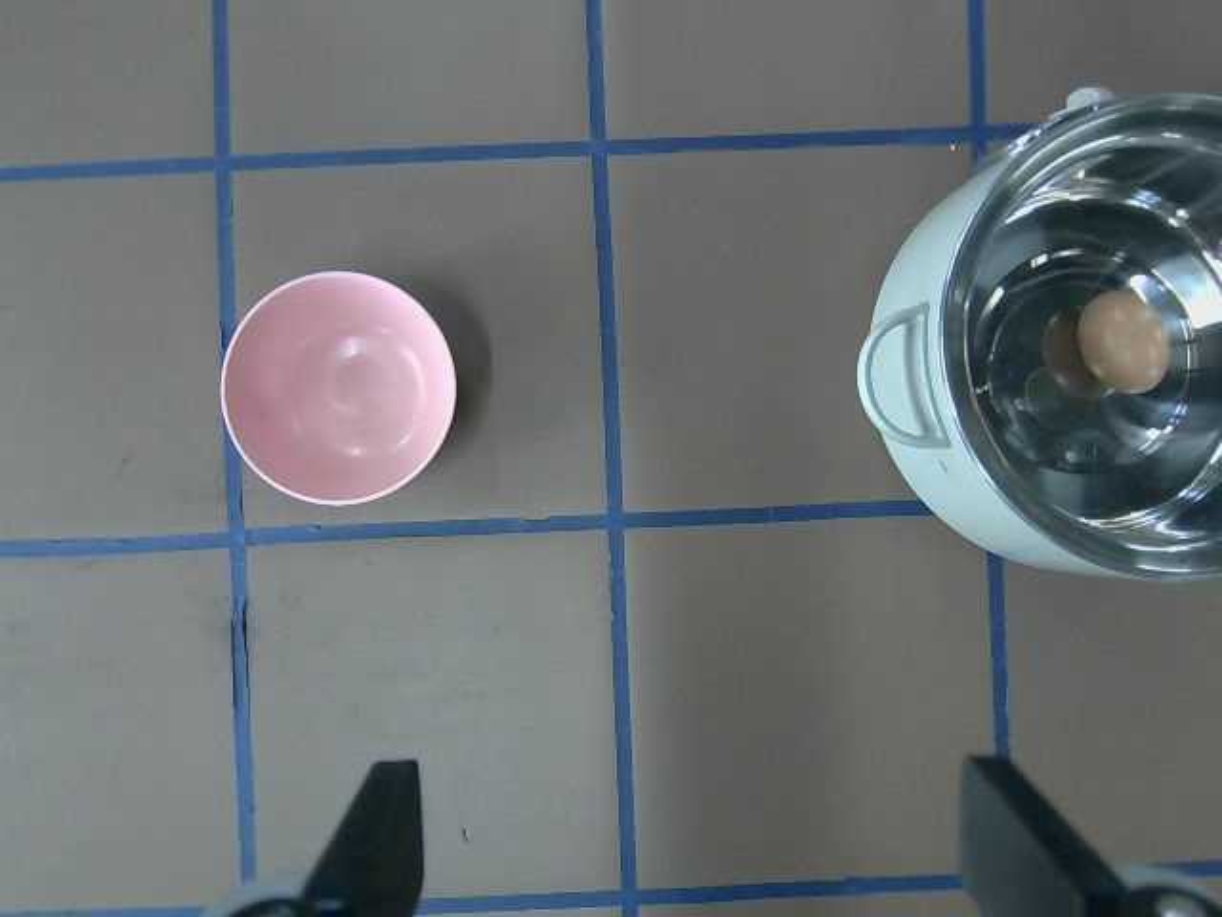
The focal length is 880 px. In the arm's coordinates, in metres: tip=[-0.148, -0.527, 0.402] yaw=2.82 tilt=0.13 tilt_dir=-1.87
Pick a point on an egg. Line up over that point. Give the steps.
Egg: pixel (1121, 333)
Spot straight below the gripper: (638, 565)
Gap right in the picture ~ 0.262 m
Gap up in the picture ~ 0.132 m
Picture right, in the arm's axes = (cos(yaw), sin(yaw)) = (cos(2.82), sin(2.82)) = (-0.949, 0.316)
Picture up, in the arm's axes = (-sin(yaw), cos(yaw)) = (-0.316, -0.949)
Move = gap right * picture right + gap up * picture up = 0.262 * (-0.949, 0.316) + 0.132 * (-0.316, -0.949) = (-0.290, -0.042) m
Goal = tip + move = (-0.148, -0.527) + (-0.290, -0.042) = (-0.438, -0.569) m
Distance to move = sqrt((-0.290)**2 + (-0.042)**2) = 0.293 m
Lined up before the move (within 0.02 m)? 0.293 >= 0.02, so no
